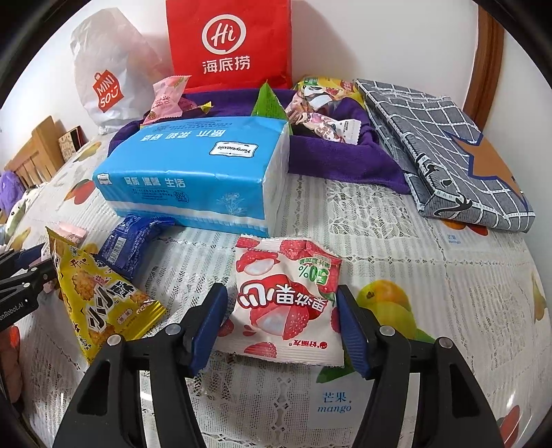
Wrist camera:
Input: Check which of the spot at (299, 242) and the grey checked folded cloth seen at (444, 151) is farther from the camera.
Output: the grey checked folded cloth seen at (444, 151)
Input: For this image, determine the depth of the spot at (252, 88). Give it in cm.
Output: 30.9 centimeters
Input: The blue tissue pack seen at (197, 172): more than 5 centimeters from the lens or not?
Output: yes
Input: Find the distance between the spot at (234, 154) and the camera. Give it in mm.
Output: 113 millimeters
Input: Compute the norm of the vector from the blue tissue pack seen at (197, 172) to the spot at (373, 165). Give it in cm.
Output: 15.0 centimeters
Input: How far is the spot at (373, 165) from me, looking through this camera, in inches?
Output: 6.9 inches
